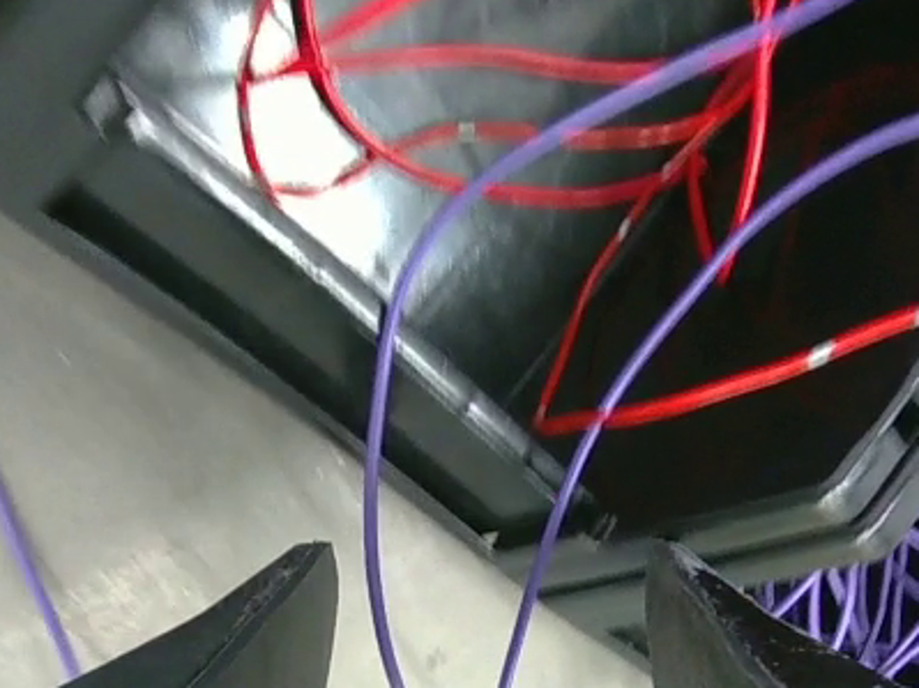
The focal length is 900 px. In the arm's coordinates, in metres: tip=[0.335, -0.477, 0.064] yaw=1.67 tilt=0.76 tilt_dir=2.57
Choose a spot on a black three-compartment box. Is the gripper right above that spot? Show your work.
Black three-compartment box: pixel (77, 93)
Where the gripper would land: (455, 543)
Error right in the image ~ -0.054 m
Error up in the image ~ 0.071 m
Image right, in the arm's axes = (cos(yaw), sin(yaw)) = (cos(1.67), sin(1.67)) = (-0.099, 0.995)
Image up, in the arm's axes = (-sin(yaw), cos(yaw)) = (-0.995, -0.099)
Move = error right * image right + error up * image up = -0.054 * (-0.099, 0.995) + 0.071 * (-0.995, -0.099) = (-0.065, -0.061) m
Target = tip + move = (0.335, -0.477) + (-0.065, -0.061) = (0.270, -0.538) m
Length of the move = sqrt((-0.065)**2 + (-0.061)**2) = 0.089 m
Lined up (within 0.02 m)? 0.089 >= 0.02, so no
